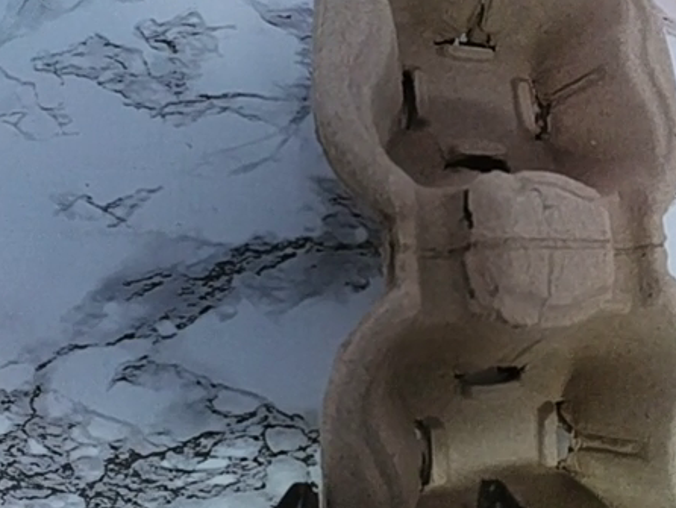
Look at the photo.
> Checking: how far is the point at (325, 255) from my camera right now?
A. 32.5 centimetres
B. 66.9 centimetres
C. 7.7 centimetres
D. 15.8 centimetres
D. 15.8 centimetres
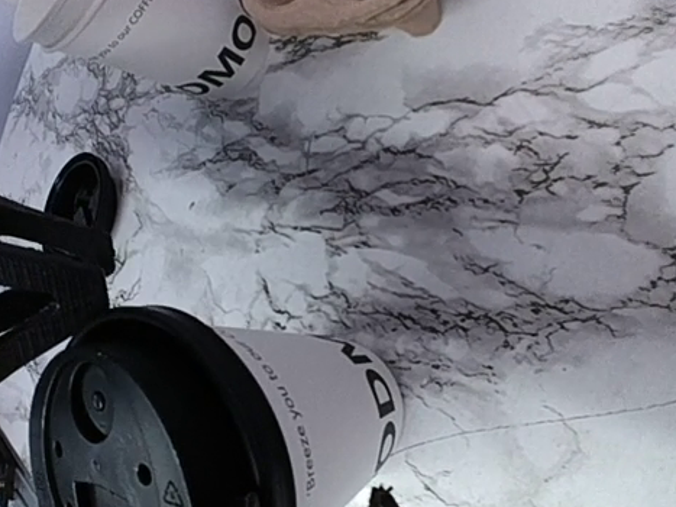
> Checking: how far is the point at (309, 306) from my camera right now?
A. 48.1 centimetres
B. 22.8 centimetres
B. 22.8 centimetres
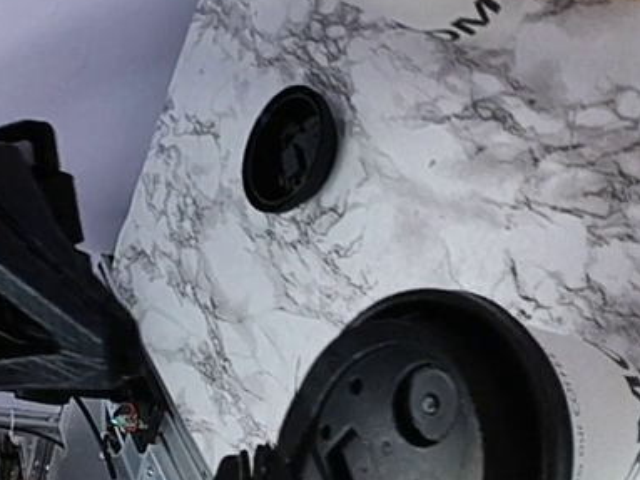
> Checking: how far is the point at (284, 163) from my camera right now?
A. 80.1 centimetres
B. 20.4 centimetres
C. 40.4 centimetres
C. 40.4 centimetres
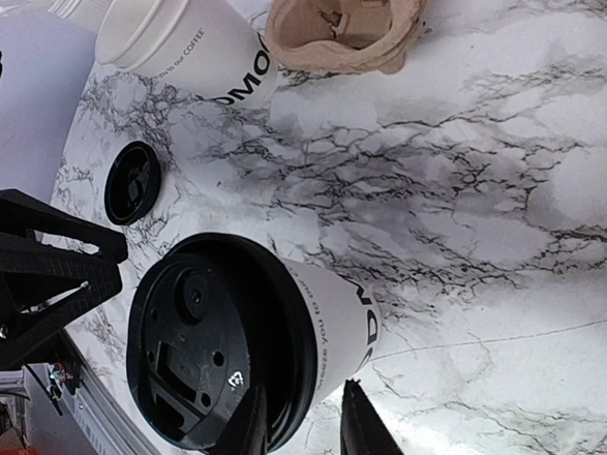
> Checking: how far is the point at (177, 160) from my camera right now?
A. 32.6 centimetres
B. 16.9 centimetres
A. 32.6 centimetres
